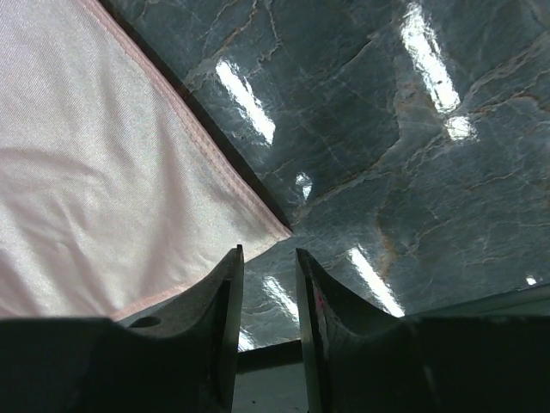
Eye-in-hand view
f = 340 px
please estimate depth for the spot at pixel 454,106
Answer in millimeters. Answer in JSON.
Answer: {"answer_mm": 116}
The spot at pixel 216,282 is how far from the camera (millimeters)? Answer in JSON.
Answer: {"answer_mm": 102}
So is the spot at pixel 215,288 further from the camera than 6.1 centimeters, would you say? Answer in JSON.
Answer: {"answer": true}
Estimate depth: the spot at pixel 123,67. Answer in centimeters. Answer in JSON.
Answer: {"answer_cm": 13.2}
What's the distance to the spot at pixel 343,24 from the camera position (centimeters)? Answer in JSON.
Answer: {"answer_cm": 10.8}
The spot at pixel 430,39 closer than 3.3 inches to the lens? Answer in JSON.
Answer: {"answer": false}
